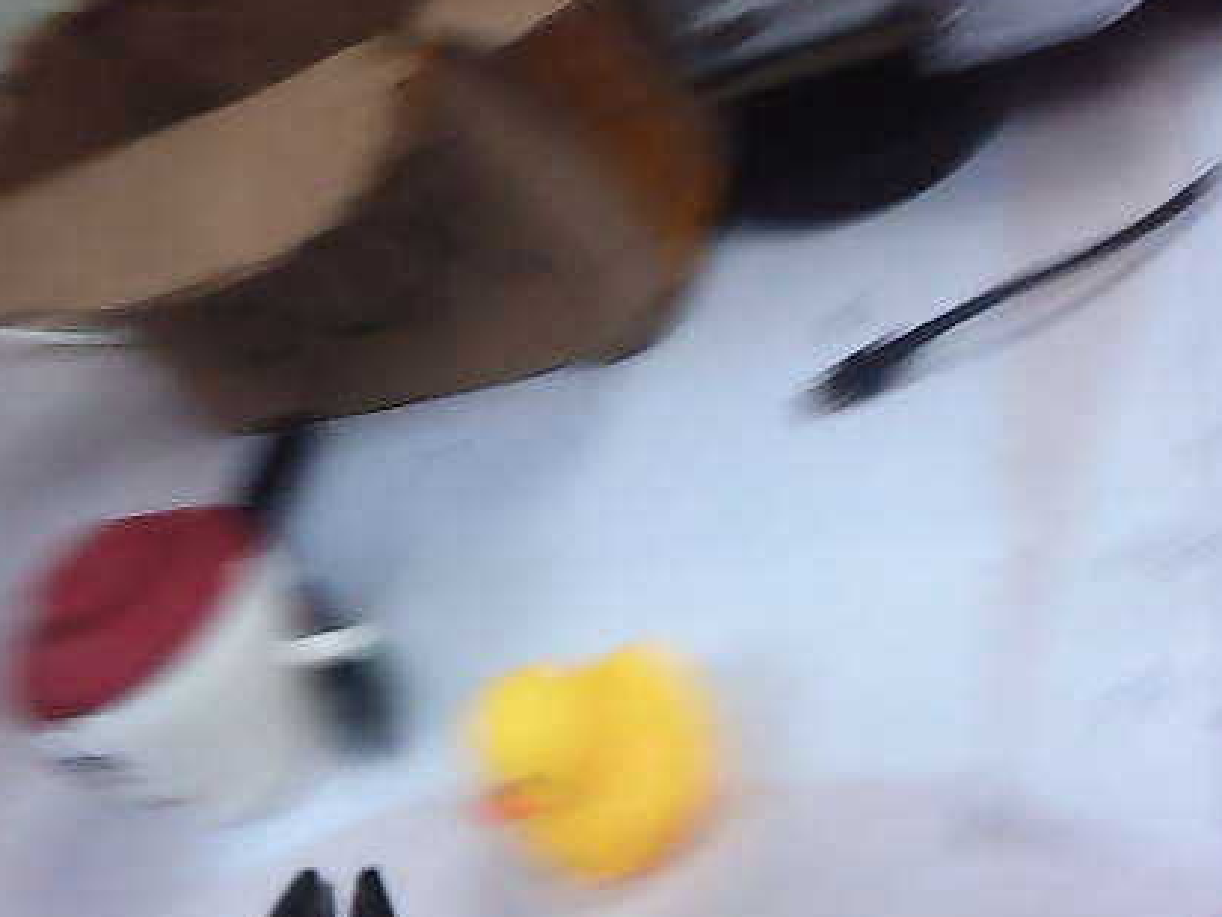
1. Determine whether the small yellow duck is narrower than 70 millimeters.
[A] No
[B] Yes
B
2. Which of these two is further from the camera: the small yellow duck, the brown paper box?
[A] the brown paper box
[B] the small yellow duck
A
